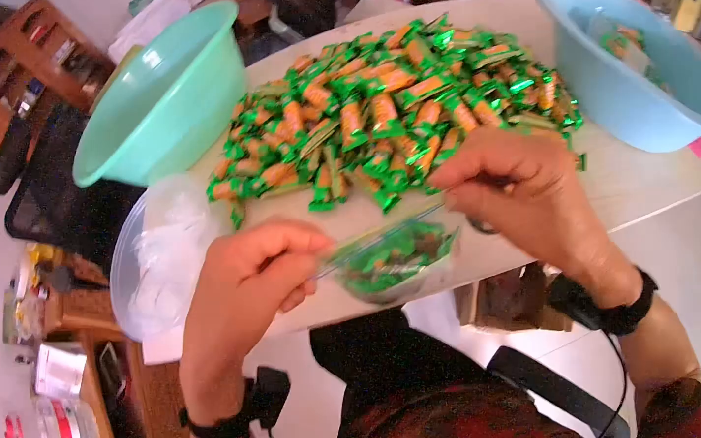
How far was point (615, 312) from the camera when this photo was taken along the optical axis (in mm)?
161

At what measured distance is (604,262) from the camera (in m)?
0.14

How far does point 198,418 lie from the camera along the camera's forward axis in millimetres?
171

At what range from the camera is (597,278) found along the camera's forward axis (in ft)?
0.46

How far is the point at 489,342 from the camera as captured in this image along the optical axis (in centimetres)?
90.8

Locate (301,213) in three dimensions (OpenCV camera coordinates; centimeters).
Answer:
(-6.6, -0.7, 40.6)

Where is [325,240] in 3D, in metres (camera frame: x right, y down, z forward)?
(-0.017, 0.015, 0.208)

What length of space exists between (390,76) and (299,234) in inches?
9.81

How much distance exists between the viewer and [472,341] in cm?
93.2

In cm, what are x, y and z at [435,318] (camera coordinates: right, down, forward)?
(29.6, 34.4, 98.3)

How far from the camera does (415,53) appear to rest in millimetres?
352

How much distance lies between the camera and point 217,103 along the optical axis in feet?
1.68

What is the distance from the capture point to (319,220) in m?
0.40
